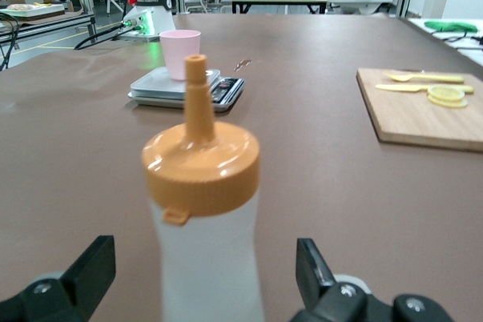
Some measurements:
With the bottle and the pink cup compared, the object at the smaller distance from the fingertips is the bottle.
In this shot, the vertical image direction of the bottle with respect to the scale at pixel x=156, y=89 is down.
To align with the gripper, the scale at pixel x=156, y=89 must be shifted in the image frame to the right.
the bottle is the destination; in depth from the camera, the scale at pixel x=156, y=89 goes closer
